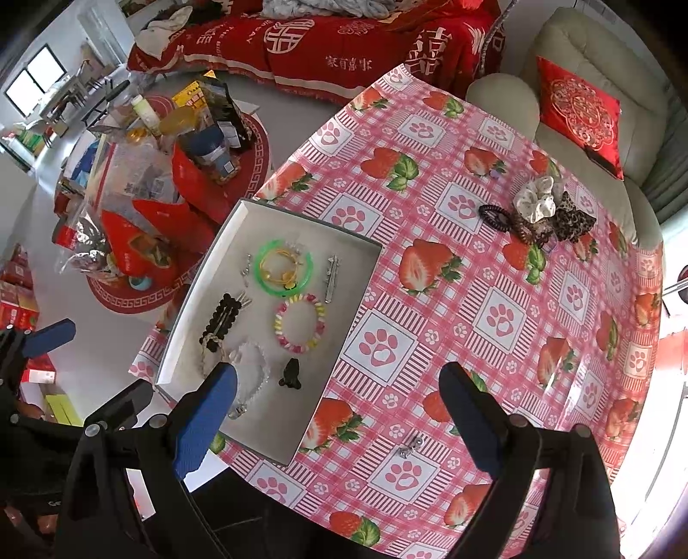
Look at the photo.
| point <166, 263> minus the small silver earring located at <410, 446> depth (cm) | 24 |
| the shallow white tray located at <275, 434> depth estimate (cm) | 29 |
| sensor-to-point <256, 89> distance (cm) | 118 |
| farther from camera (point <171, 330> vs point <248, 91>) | point <248, 91> |
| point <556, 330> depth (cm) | 30 |
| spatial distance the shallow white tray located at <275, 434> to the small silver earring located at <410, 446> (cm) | 17 |
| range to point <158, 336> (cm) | 32 |
